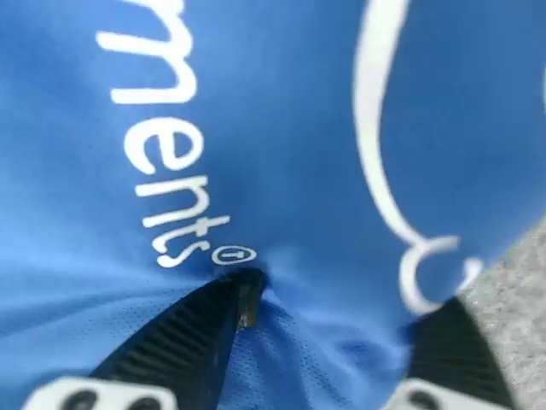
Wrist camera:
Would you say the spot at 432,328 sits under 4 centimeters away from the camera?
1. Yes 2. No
2. No
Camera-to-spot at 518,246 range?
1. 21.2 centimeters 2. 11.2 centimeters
2. 11.2 centimeters
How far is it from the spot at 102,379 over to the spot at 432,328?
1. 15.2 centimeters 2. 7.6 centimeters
2. 7.6 centimeters
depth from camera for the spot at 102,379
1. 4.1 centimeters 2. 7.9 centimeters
2. 7.9 centimeters
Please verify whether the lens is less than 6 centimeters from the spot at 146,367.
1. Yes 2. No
2. No
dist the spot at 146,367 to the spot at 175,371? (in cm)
0.6 centimeters
